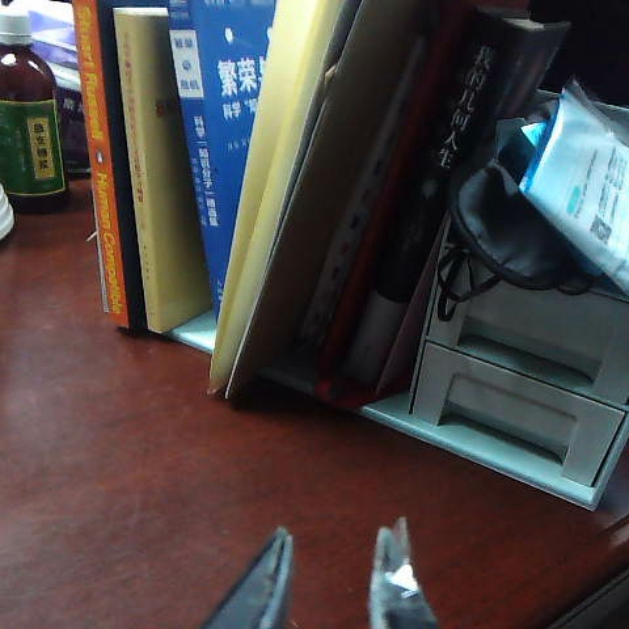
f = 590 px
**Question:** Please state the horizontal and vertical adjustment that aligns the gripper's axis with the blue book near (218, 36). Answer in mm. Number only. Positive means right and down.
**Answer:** -92, -38

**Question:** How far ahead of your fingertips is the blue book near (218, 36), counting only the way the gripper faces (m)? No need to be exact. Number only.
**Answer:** 0.31

